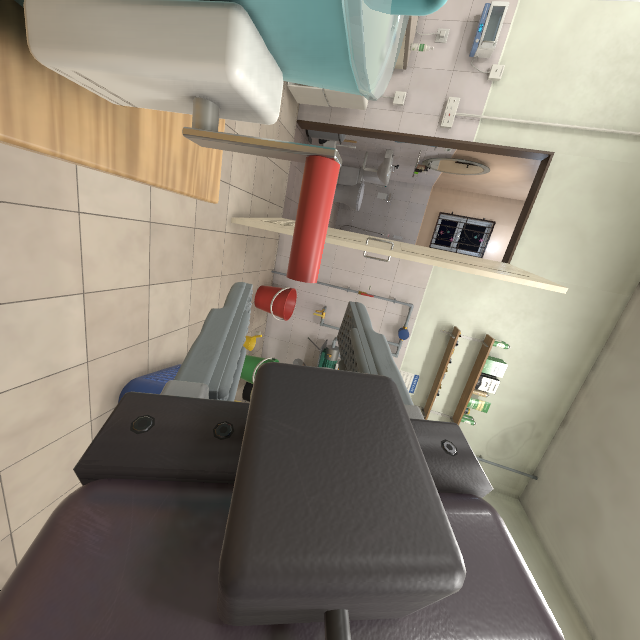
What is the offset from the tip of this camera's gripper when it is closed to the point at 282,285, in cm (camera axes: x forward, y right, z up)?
(261.4, -38.1, 35.8)

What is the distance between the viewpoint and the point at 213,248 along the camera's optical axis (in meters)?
1.713

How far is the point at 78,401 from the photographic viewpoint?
111.9cm

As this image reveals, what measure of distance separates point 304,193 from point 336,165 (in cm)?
2.5

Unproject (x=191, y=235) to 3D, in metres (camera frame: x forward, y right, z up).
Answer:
(1.497, -0.729, 0.480)

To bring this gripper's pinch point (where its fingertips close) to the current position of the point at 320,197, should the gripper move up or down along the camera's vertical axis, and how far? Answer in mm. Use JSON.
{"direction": "up", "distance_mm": 70}

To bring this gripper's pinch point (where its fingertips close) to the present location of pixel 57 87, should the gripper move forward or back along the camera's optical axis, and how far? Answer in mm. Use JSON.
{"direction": "forward", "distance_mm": 55}

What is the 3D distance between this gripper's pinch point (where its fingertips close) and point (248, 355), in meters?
2.575

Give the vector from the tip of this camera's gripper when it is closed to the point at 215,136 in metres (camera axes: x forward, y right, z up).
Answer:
(0.009, -0.053, 0.111)

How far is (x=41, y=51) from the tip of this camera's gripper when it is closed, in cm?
22.4

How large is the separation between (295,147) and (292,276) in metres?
0.076

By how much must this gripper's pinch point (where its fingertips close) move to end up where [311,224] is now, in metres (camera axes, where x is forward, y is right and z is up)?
(0.007, 0.008, 0.055)

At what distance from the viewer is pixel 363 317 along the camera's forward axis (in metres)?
0.141

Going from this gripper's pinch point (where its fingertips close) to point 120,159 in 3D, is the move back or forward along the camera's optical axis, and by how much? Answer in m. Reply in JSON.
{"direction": "forward", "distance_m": 0.115}

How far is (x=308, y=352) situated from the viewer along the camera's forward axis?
2880 mm

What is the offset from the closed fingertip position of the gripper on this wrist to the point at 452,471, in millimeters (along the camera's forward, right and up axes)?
(-89, 47, -44)

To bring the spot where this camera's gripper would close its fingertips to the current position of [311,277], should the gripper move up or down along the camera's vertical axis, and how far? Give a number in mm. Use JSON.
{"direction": "up", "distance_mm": 24}

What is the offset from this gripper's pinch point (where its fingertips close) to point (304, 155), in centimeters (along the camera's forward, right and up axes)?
(0.0, 0.4, 9.4)

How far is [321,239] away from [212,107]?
0.109 meters

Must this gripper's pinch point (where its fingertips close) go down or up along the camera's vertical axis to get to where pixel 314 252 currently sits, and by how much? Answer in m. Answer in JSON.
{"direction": "up", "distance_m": 0.039}
